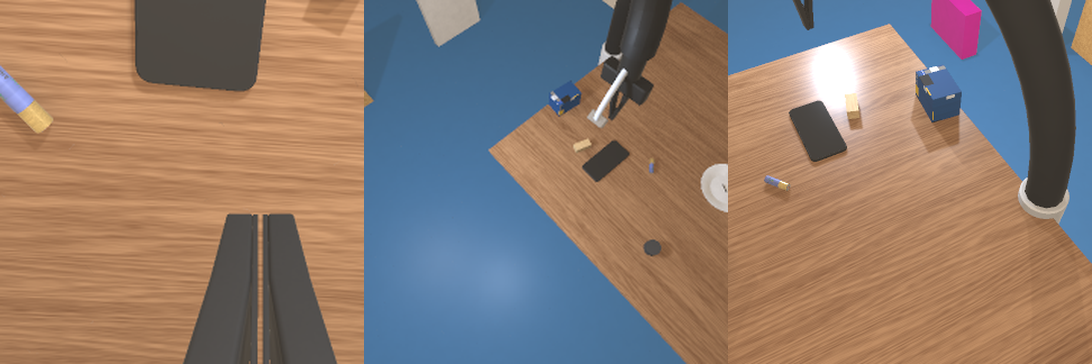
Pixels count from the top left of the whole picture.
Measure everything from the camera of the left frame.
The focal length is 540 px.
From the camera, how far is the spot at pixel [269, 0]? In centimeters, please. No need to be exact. Approximately 31 cm
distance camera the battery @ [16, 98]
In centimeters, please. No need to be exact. Approximately 36 cm
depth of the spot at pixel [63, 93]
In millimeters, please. Approximately 369 mm
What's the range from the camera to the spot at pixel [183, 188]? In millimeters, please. Approximately 407 mm
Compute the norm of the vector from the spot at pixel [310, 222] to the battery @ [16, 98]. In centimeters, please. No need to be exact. Approximately 23 cm
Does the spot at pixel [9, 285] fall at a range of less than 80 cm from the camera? Yes
